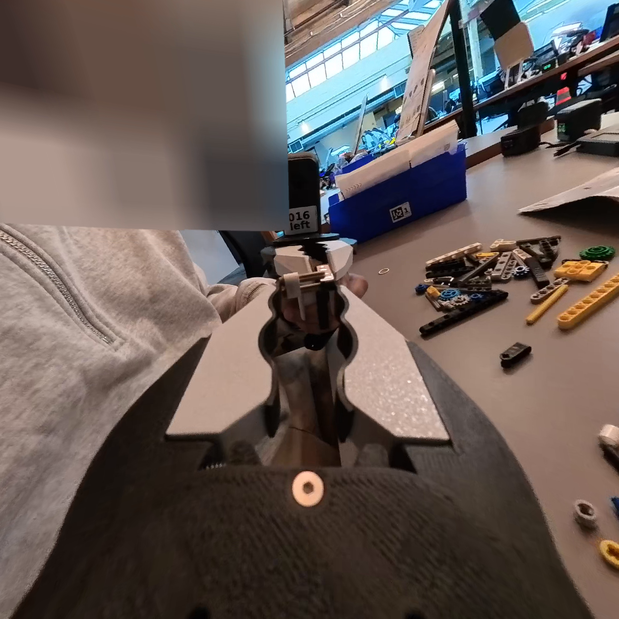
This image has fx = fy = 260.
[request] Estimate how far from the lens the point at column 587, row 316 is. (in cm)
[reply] 19.4 centimetres.
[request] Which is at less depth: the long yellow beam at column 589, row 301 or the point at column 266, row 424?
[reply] The point at column 266, row 424.
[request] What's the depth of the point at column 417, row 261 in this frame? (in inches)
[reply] 15.5 inches.
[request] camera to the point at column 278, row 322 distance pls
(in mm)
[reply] 316 millimetres.
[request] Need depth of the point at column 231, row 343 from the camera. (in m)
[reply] 0.091 metres.
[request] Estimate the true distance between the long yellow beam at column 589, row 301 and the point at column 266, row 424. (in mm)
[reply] 259 millimetres.
